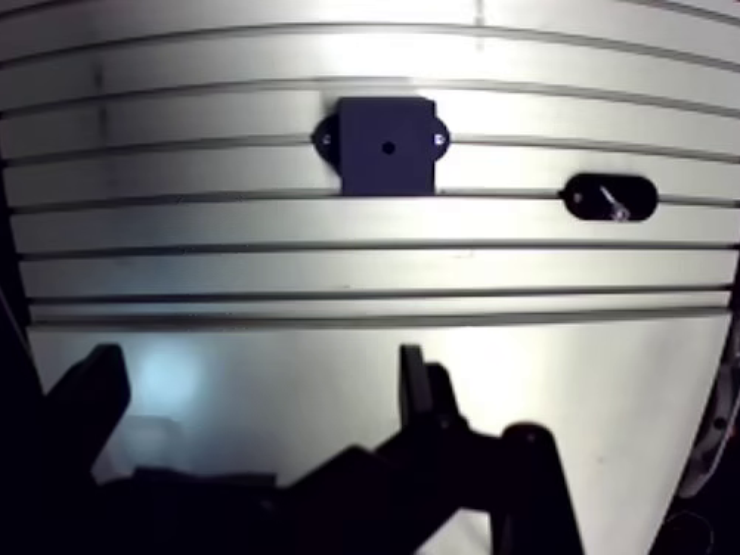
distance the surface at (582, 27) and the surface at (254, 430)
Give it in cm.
52.4 cm

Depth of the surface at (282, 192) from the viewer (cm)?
51.0 cm

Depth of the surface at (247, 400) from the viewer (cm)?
56.9 cm

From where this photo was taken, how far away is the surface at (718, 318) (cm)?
56.6 cm

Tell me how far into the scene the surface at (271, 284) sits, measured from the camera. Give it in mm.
537 mm

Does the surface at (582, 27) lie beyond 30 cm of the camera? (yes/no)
yes

